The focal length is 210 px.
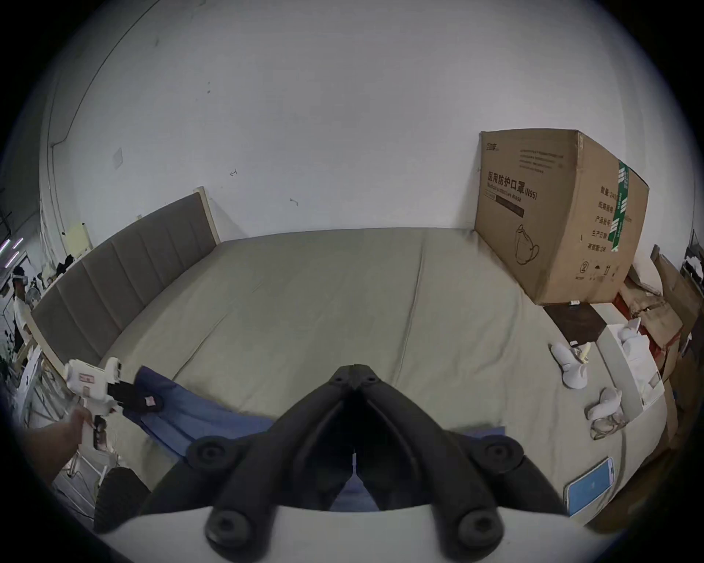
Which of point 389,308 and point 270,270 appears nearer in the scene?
point 389,308

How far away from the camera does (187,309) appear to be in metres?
0.579

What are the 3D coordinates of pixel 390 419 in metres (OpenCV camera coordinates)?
(0.014, 0.051, 0.066)

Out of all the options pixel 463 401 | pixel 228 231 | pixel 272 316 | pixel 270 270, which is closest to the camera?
pixel 463 401

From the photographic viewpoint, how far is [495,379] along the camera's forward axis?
1.020 feet

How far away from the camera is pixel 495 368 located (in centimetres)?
32.8

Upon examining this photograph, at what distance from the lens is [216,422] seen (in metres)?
0.278

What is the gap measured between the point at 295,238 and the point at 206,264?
478mm

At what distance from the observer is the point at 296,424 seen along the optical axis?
0.201 feet

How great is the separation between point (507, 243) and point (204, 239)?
1.508 m

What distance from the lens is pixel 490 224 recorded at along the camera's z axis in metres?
0.754

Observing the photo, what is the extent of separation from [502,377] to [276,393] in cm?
43.8

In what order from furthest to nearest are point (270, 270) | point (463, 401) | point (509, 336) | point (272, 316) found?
1. point (270, 270)
2. point (272, 316)
3. point (509, 336)
4. point (463, 401)

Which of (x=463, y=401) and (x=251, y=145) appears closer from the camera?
(x=463, y=401)

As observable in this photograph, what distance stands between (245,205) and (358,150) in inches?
26.75

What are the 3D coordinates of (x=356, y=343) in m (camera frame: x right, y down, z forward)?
(0.011, 0.132, 0.429)

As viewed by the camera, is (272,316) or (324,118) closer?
(272,316)

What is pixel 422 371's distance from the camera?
1.171 feet

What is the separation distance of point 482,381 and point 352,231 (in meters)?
0.834

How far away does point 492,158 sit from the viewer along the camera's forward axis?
63.8 centimetres

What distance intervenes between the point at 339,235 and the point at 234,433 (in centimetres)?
86.5

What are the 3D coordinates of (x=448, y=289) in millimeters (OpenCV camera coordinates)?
(275, 22, 550)

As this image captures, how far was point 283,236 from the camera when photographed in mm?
1040
